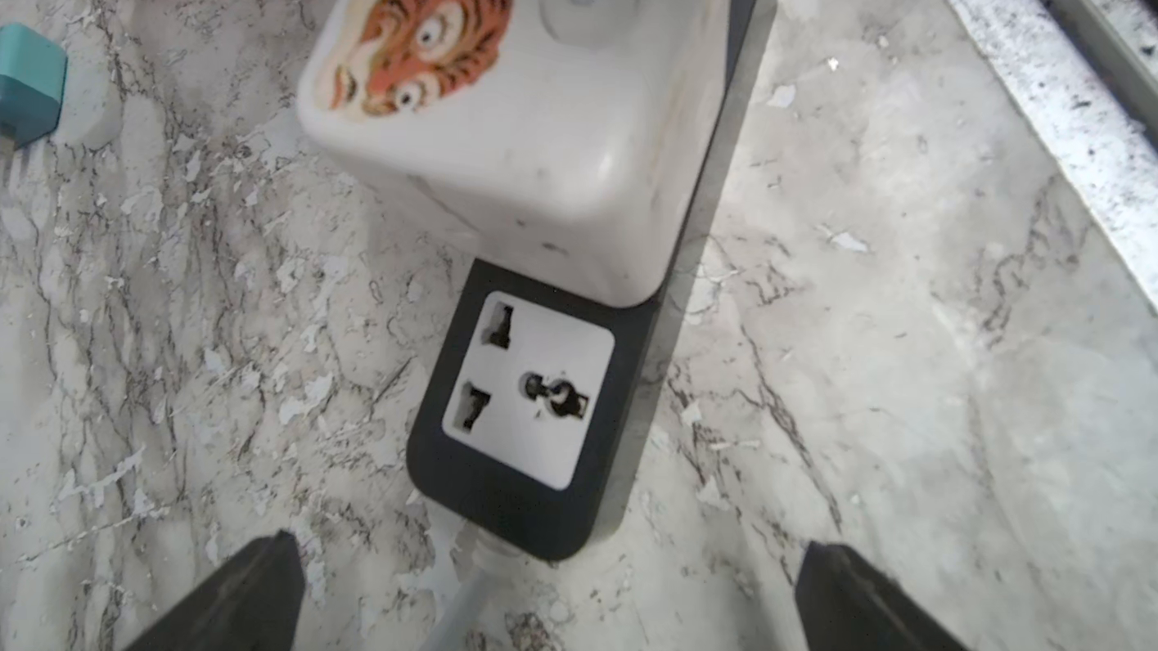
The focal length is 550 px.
Before the grasp: does the socket @ column 533, row 366 fit within a 2.3 inches grip aperture? Return JSON. -> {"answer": true}
Along the viewing direction, how far away is the socket @ column 533, row 366 (inches)? Roughly is fine. Return JSON. -> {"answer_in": 5}
